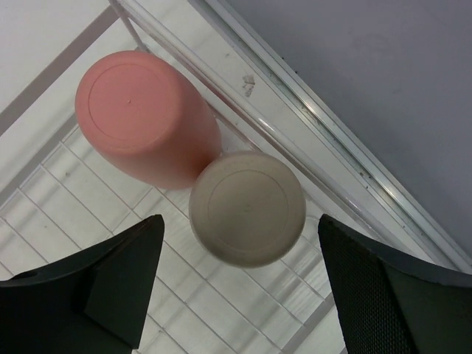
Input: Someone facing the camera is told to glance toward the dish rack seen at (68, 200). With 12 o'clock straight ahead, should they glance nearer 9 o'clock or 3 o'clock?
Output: 3 o'clock
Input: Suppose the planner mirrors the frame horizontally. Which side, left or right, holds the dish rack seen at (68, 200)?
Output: Right
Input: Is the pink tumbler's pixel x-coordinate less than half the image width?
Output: Yes
